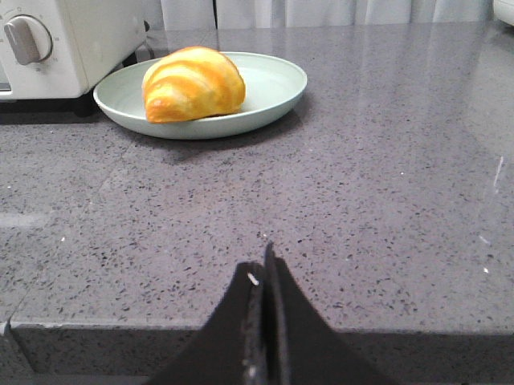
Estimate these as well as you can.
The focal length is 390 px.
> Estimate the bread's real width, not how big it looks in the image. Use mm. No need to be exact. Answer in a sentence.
Measured across, the bread comes to 76 millimetres.
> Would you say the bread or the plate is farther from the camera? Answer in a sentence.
Of the bread and the plate, the camera is farther from the plate.
